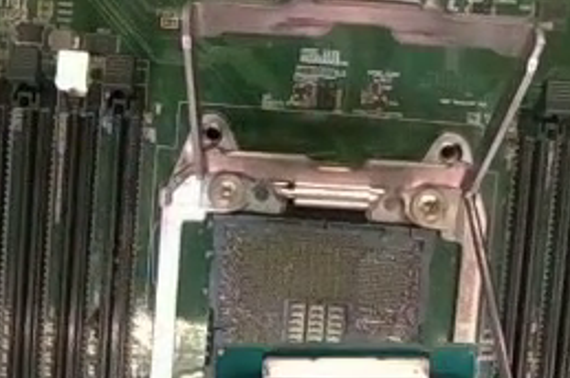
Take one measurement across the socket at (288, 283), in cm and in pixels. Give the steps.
Physical size ≈ 5.2 cm
Opposite edges: (210, 283), (430, 283)
Size in pixels = 430 - 210 = 220 px
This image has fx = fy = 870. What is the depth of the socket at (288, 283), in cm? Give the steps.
Distance = focal length * physical size / size in pixels = 870 * 5.2 / 220 = 20.6 cm
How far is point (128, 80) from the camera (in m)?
0.186
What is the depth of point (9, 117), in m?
0.200
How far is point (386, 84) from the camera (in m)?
0.205
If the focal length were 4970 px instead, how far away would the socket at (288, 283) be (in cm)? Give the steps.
Distance = focal length * physical size / size in pixels = 4970 * 5.2 / 220 = 117.5 cm
